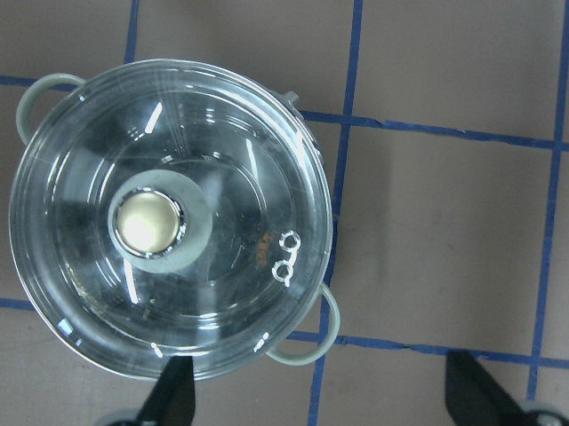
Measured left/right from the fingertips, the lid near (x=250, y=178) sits 4.7 centimeters left.
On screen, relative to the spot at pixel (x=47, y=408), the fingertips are higher.
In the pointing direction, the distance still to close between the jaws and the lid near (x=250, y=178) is 22.5 centimeters.
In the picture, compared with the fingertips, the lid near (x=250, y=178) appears higher.
